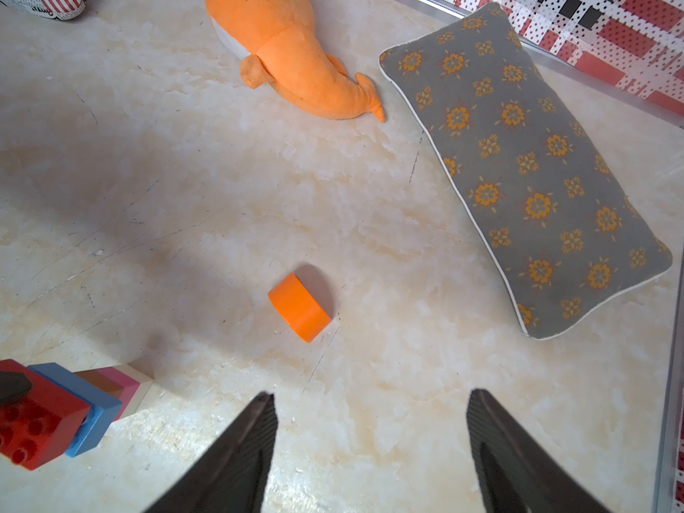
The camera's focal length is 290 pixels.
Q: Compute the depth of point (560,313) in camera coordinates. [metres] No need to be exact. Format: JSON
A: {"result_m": 0.27}
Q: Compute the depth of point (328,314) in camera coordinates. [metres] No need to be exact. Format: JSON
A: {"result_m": 0.31}
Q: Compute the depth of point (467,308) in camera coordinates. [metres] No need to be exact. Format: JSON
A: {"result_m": 0.31}
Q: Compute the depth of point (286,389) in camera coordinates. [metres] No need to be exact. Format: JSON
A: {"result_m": 0.29}
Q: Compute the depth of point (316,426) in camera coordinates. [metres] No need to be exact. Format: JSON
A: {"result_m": 0.28}
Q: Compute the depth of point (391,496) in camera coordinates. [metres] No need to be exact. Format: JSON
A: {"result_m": 0.27}
